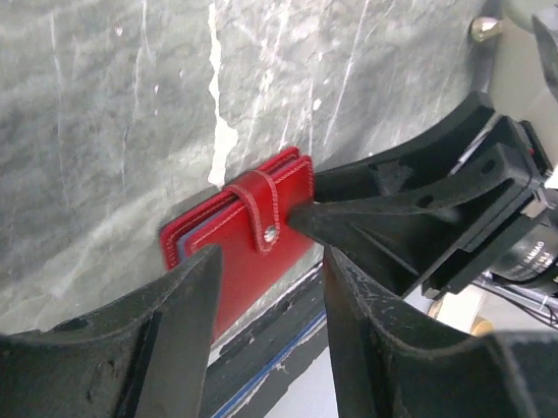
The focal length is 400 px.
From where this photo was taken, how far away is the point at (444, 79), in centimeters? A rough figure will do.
43
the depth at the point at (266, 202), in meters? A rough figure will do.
0.21
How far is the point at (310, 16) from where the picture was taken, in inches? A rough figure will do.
9
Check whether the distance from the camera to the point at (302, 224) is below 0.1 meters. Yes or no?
no
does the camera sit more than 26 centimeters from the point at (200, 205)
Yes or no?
no
